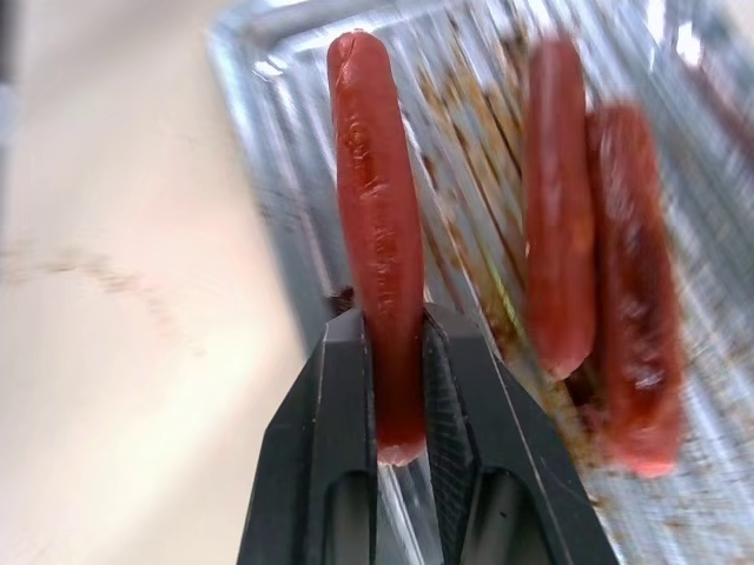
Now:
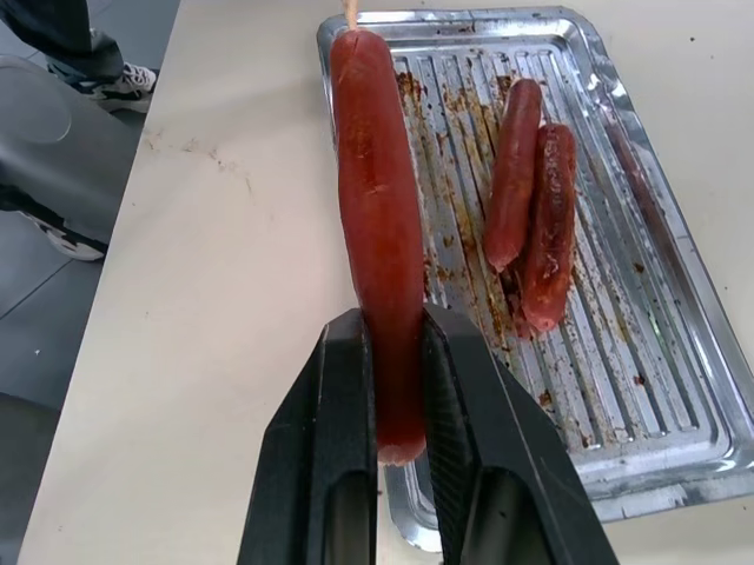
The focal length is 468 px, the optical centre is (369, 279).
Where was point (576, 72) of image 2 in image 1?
[626, 3]
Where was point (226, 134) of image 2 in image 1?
[118, 227]
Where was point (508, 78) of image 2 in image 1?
[520, 39]
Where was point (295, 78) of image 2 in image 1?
[199, 114]
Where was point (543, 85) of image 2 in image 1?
[578, 37]
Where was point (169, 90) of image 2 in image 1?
[24, 177]
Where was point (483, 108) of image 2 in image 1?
[489, 98]
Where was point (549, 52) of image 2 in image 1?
out of view
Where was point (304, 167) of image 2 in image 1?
[236, 255]
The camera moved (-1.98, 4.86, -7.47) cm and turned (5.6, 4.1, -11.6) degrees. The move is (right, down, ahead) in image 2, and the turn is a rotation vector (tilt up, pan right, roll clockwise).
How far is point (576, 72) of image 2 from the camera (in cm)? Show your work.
Same point in image 1: (626, 3)
Lens distortion: small
Corrected for the turn = (626, 3) rotated by (-5.6, -4.1, 11.6) degrees = (615, 118)
Shift in y = 118 - 72 = 46 px
Pixels from centre = 118 - 279 = -161 px
Depth = (focal length * move down - pixels from centre * move ahead) / shift = (468 * 4.86 - (-161) * (-7.47)) / 46 = (2274.48 - 1202.67) / 46 = 1071.81 / 46 = 23.3 cm
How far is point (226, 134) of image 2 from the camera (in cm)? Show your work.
Same point in image 1: (118, 227)
Lens distortion: small
Corrected for the turn = (118, 227) rotated by (-5.6, -4.1, 11.6) degrees = (88, 217)
Shift in x = 88 - 226 = -138 px
Pixels from centre = 88 - 369 = -281 px
Depth = (focal length * move right - pixels from centre * move ahead) / shift = (468 * (-1.98) - (-281) * (-7.47)) / (-138) = (-926.64 - 2099.07) / (-138) = -3025.71 / (-138) = 21.9 cm
